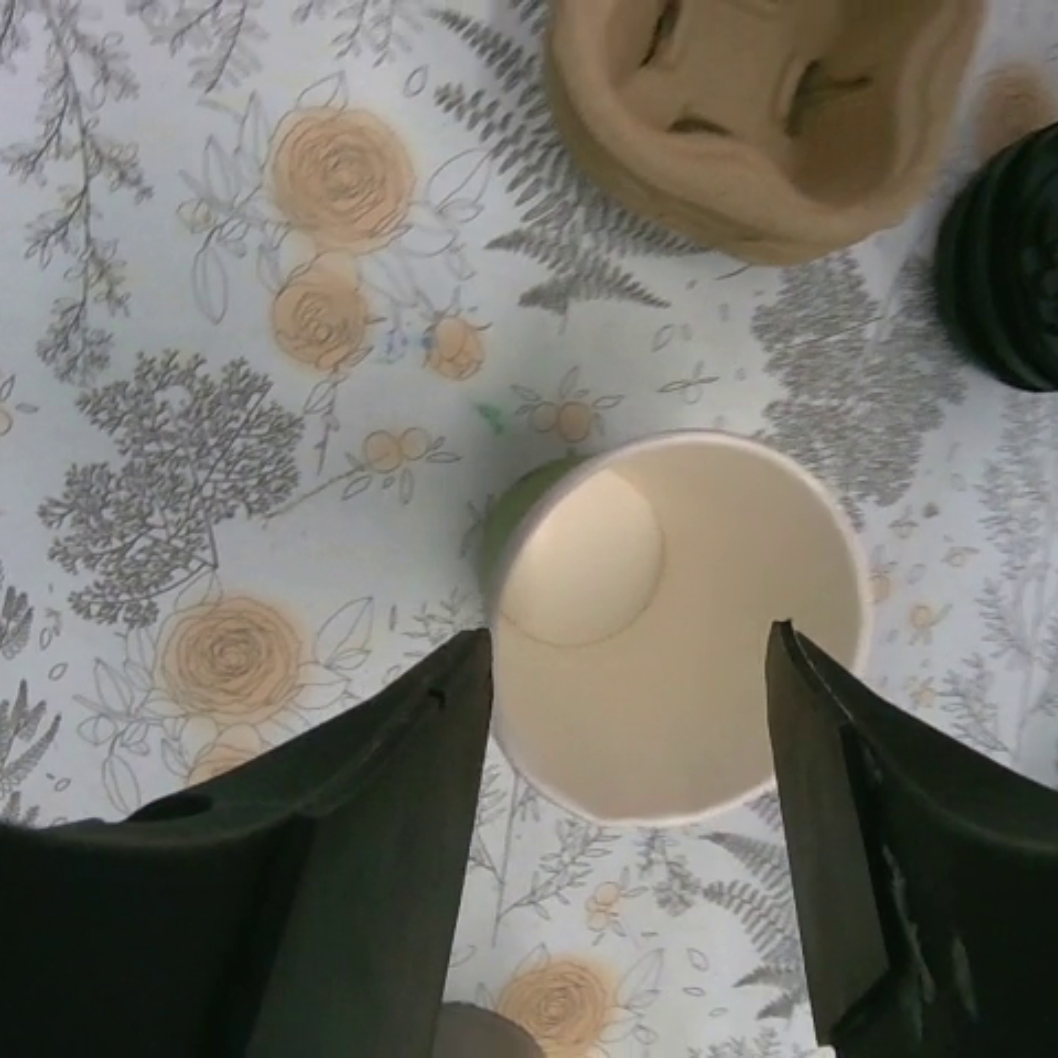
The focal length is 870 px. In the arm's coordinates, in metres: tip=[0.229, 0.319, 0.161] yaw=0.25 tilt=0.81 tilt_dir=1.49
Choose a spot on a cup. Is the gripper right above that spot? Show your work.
Cup: at (644, 563)
Spot straight below the gripper: (494, 551)
Error right in the picture ≈ 0.052 m
Error up in the picture ≈ -0.007 m
Picture right, in the arm's axes = (cos(yaw), sin(yaw)) = (cos(0.25), sin(0.25)) = (0.969, 0.247)
Picture up, in the arm's axes = (-sin(yaw), cos(yaw)) = (-0.247, 0.969)
Move = error right · picture right + error up · picture up = 0.052 · (0.969, 0.247) + (-0.007) · (-0.247, 0.969) = (0.052, 0.006) m
Target = tip + move = (0.229, 0.319) + (0.052, 0.006) = (0.281, 0.325) m
Length of the move = √(0.052² + 0.006²) = 0.052 m
Lined up (within 0.02 m)? 0.052 ≥ 0.02, so no
